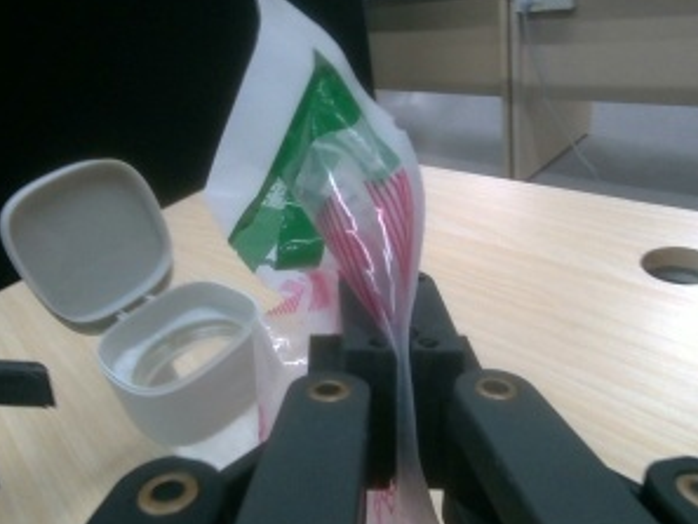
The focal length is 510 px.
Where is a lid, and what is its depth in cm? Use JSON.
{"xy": [85, 240], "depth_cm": 25.6}
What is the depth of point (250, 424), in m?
0.25
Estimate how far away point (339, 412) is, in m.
0.07
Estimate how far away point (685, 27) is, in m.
1.24
